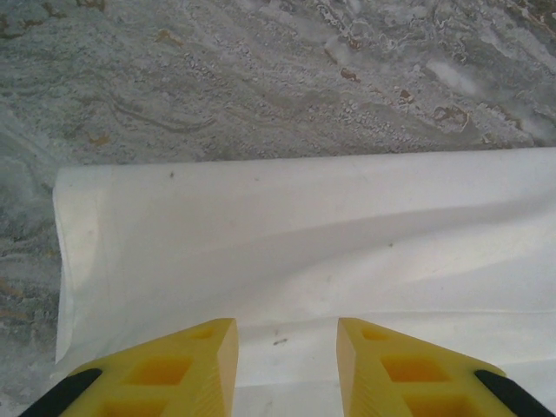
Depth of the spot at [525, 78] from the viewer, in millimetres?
206 mm.
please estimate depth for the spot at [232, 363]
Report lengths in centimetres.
9 cm.
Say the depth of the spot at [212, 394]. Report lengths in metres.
0.07 m.
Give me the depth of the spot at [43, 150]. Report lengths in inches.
6 in.
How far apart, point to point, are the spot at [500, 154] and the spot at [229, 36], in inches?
6 in.
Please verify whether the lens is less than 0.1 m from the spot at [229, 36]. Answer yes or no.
No.
